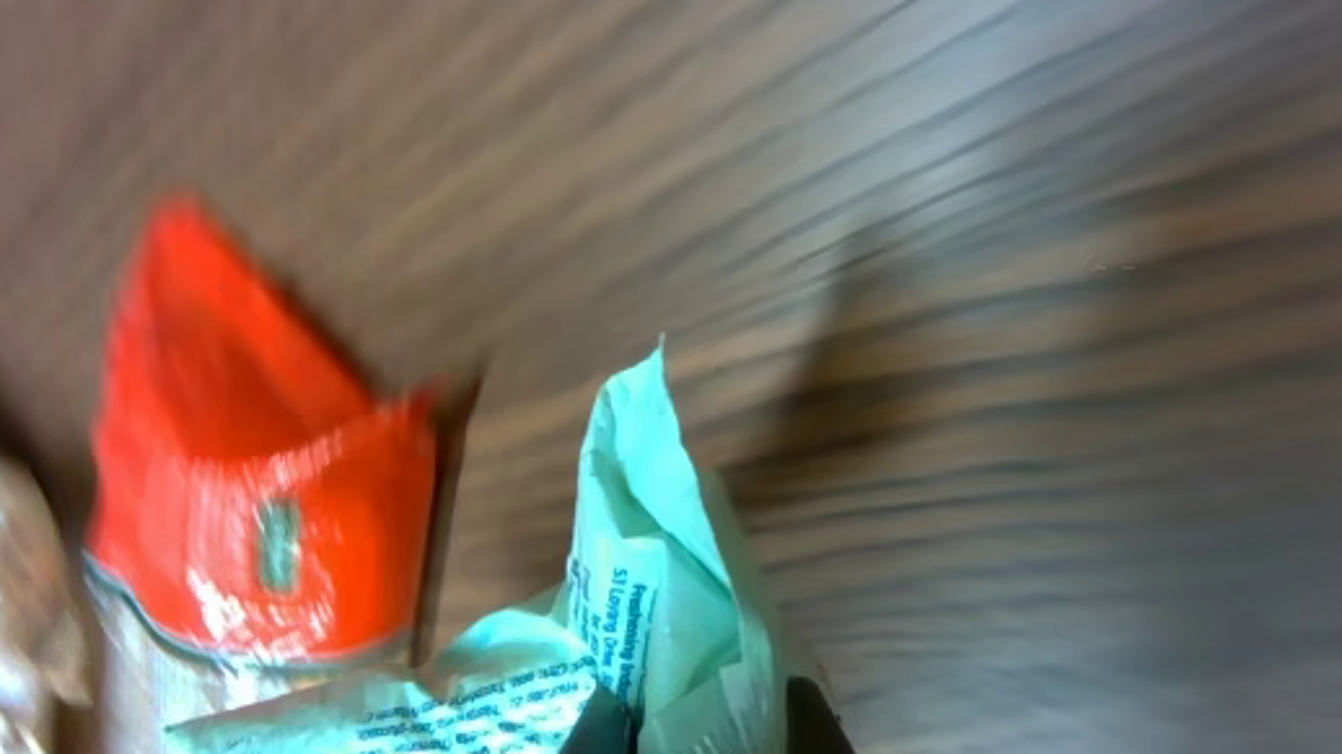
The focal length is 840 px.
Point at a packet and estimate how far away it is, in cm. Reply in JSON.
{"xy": [257, 537], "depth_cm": 16.0}
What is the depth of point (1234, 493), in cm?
12.8
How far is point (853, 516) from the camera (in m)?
0.153
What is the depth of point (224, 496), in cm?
15.7
